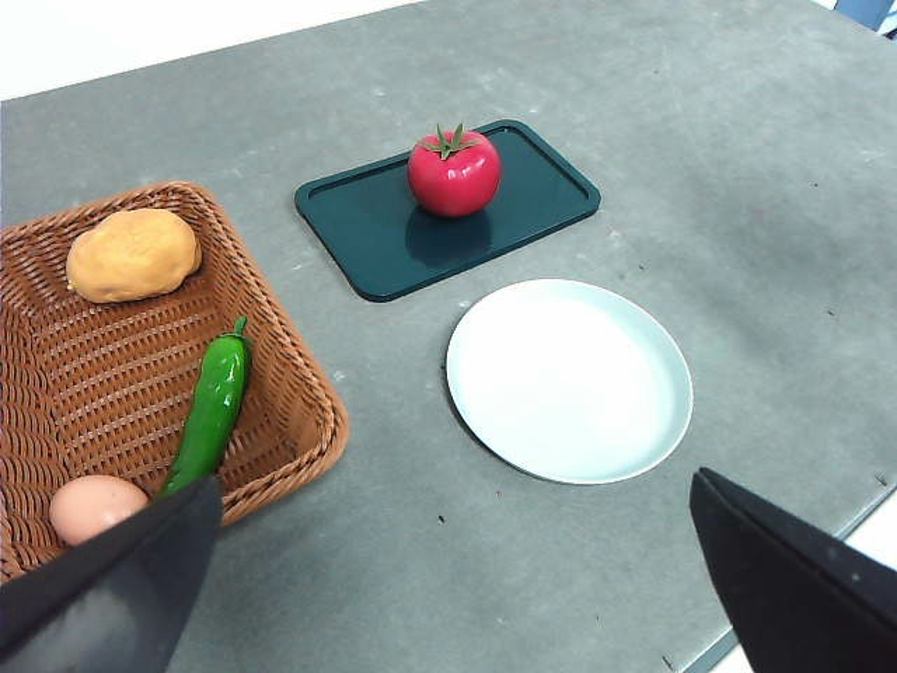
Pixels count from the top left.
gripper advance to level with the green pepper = 270 mm.
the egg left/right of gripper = Left.
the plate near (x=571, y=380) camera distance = 494 mm.
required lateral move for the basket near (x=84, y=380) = Left.
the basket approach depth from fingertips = 311 mm.
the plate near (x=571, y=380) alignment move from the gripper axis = Right: 86 mm, then down: 133 mm.
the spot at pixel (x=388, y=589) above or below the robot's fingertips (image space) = Below.
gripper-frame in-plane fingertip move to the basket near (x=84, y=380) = Left: 268 mm, then down: 118 mm.
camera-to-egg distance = 363 mm.
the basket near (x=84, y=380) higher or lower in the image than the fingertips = Higher.
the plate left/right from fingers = Right: 86 mm.
